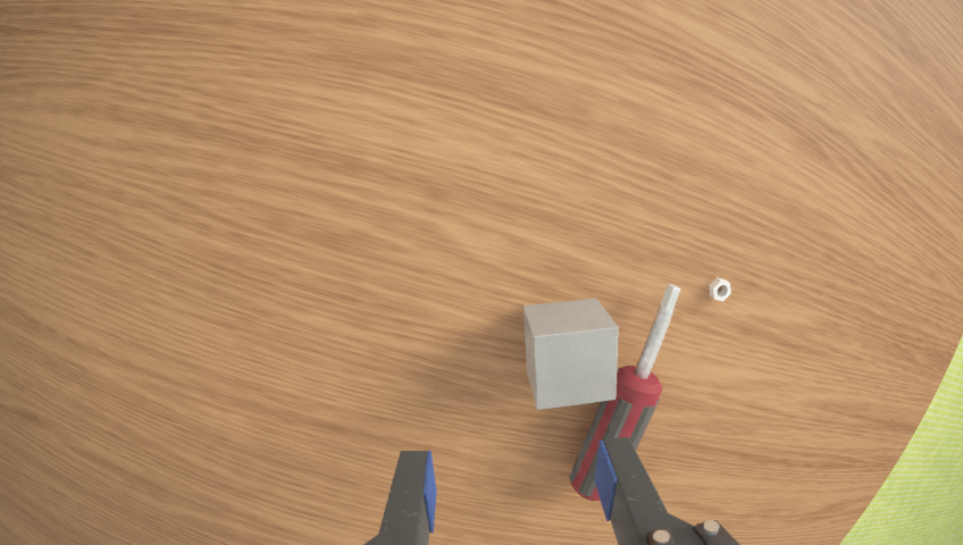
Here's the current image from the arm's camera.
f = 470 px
Q1. tool tip to the block at 570,353, distance please
A1. 5.1 cm

Q2. Alignment to the nut at 723,292, two components please: lateral and vertical.
A2. right by 10.8 cm / up by 3.7 cm

Q3. Gripper-to-pixel 117,75 alignment offset, please.
A3. left by 18.9 cm / up by 15.1 cm

Q4. Q: how far are the fingertips from the screwdriver at 627,403?
A4. 7.1 cm

Q5. What's the lateral misalignment of pixel 756,311 relative to the jaws?
A5. right by 13.3 cm

Q6. In the wrist camera, up or down from the end effector centerline, how far is pixel 41,156?
A6. up by 11.8 cm

Q7. Which way, up or down in the wrist camera picture, should the jaws move so they point straight at pixel 756,311?
A7. up

